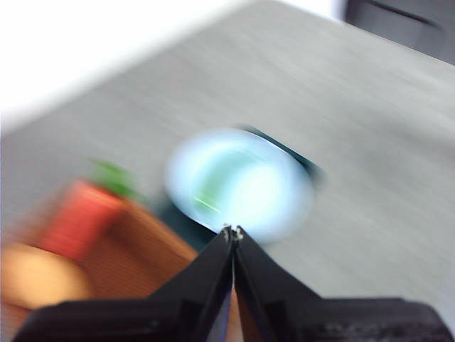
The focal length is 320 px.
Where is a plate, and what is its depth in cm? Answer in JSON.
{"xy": [277, 200], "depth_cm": 52.7}
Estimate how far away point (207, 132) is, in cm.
63.9
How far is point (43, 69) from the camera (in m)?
0.632
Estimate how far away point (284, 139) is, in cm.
62.6
